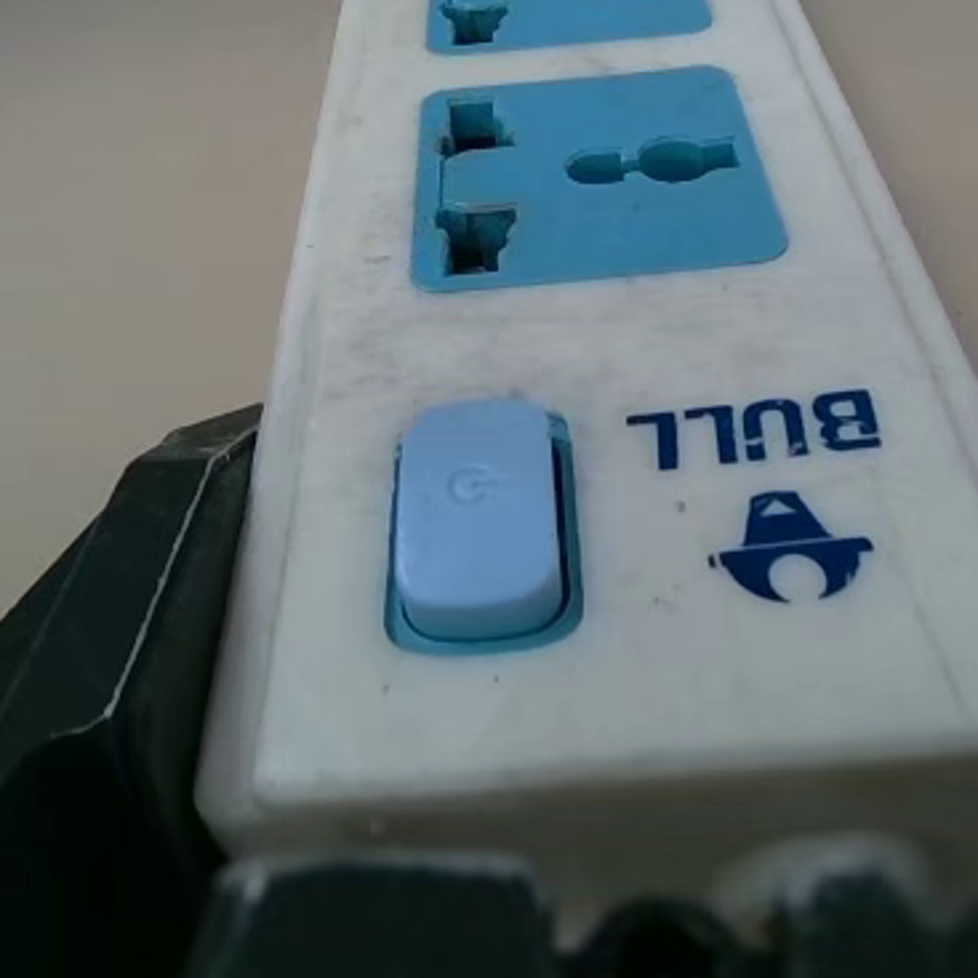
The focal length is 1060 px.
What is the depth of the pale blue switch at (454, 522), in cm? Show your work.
Actual size: about 1.0 cm
Edges: (396, 528), (555, 514)
Size in the image = sqrt((555 - 396)^2 + (528 - 514)^2) = 160 px
Depth = focal length * actual size / size in the image = 1060 * 1.0 / 160 = 6.6 cm
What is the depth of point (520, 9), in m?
0.123
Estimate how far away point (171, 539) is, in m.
0.067
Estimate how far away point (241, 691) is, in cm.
6.4
